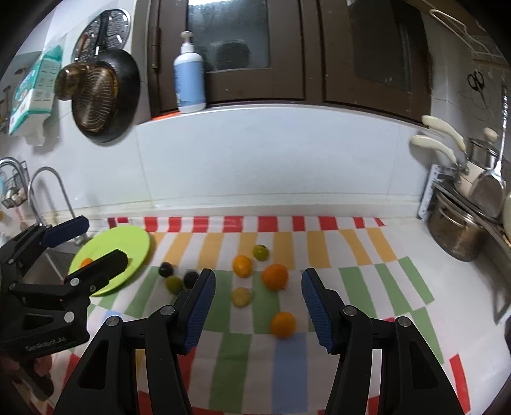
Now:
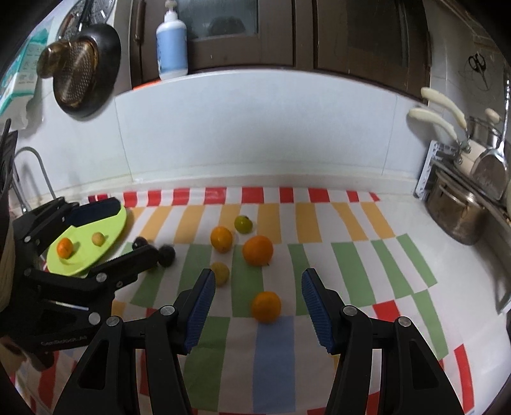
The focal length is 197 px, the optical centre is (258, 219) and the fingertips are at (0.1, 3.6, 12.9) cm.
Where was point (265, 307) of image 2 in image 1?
[281, 325]
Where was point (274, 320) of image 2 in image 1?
[290, 336]
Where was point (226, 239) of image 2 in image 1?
[247, 266]
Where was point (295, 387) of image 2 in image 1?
[307, 392]
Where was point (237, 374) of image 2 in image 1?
[258, 382]
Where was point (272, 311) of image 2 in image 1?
[288, 328]
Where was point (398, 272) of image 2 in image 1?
[398, 292]
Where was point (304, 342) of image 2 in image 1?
[315, 355]
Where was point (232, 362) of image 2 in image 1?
[253, 372]
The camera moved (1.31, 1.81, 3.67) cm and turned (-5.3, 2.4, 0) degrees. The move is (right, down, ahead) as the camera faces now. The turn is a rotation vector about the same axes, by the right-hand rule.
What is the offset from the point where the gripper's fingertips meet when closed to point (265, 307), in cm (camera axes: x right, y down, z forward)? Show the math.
Same point in image 1: (281, 325)
Lens distortion: too large to triangulate
Depth: about 18.6 cm
Right of the camera: about 0.7 cm
Down from the camera: about 8.9 cm
From the fingertips = (right, down, depth) - fingertips = (0.7, 8.9, 18.6) - (0.1, 3.6, 12.9) = (0.6, 5.3, 5.7) cm
Between the fingers? no
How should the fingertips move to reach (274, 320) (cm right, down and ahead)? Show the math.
Same point in image 1: (290, 336)
Lens distortion: too large to triangulate
Depth: about 18.6 cm
Right of the camera: about 1.7 cm
Down from the camera: about 10.5 cm
From the fingertips = (right, down, depth) - fingertips = (1.7, 10.5, 18.6) - (0.1, 3.6, 12.9) = (1.6, 6.9, 5.7) cm
Between the fingers? no
